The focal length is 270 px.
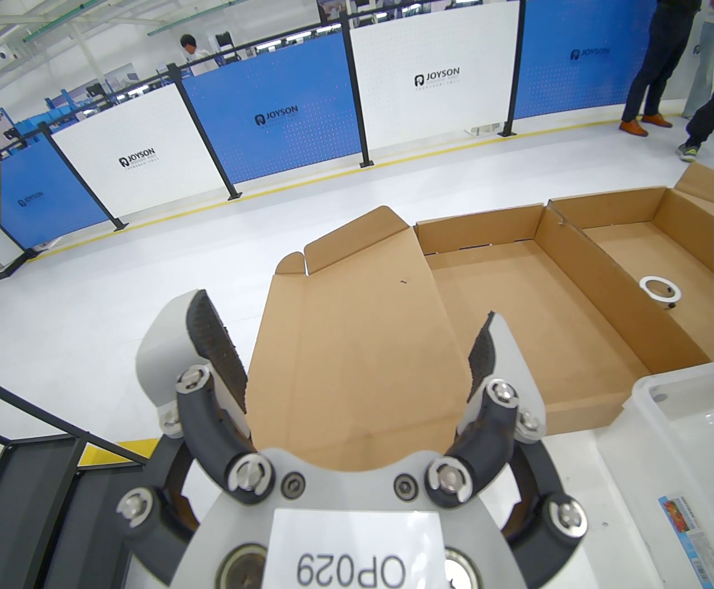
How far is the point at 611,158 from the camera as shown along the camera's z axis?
5.990 ft

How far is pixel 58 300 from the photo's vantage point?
2.166 metres

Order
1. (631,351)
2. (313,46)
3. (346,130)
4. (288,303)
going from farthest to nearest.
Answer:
(346,130)
(313,46)
(288,303)
(631,351)

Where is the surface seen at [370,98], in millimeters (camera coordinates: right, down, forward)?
(222, -1893, 2444)

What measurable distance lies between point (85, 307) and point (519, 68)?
4.272 meters

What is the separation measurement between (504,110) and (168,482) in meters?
3.489

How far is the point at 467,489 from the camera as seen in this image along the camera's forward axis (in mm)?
53

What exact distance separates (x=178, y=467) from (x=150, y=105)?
356.7cm

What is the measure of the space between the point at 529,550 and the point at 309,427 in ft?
0.803

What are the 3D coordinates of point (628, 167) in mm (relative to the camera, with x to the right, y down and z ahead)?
(1987, -927, 1695)

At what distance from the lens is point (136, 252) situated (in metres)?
2.477

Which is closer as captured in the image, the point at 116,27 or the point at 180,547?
the point at 180,547

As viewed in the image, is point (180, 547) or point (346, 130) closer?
point (180, 547)

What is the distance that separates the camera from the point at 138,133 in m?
2.562

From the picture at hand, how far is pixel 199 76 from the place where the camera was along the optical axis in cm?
233.9

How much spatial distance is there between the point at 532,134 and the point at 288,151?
244.2cm

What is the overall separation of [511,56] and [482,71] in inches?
10.52

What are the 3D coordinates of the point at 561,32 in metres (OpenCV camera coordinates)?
(1.895, -2.351, 2.040)

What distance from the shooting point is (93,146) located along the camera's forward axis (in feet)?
8.448

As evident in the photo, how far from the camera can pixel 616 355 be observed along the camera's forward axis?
11.32 inches

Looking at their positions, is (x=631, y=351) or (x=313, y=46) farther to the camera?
(x=313, y=46)

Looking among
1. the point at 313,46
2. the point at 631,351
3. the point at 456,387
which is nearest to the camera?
the point at 456,387

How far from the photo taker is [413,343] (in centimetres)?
28.6
